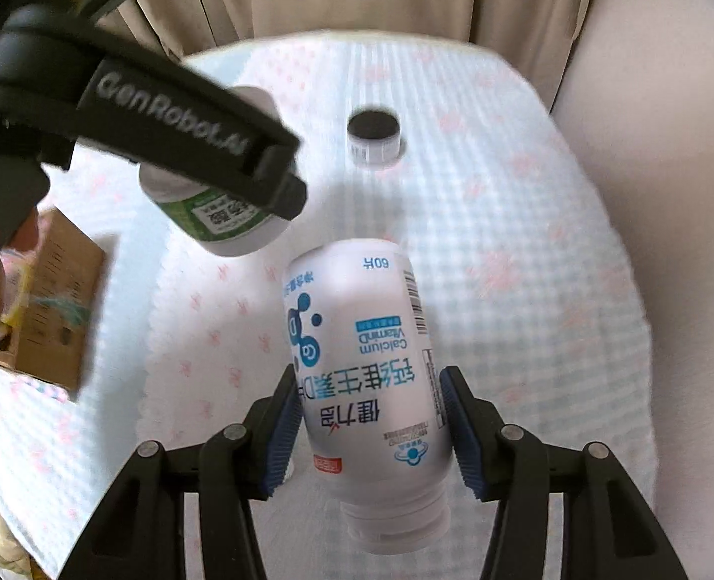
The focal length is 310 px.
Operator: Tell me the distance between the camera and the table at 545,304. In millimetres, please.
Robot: 229 millimeters
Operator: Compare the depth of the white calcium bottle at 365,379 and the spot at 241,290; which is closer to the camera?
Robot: the white calcium bottle at 365,379
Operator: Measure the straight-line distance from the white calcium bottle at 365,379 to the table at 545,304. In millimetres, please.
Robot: 214 millimeters
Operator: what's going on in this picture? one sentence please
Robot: a black gripper is holding an upside-down white supplement bottle over a table with a checked, patterned cloth, with other containers and a box nearby.
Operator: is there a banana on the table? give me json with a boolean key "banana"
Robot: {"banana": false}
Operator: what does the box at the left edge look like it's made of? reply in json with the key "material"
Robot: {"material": "cardboard"}
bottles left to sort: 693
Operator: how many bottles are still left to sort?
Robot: there are 693 bottles left to sort.
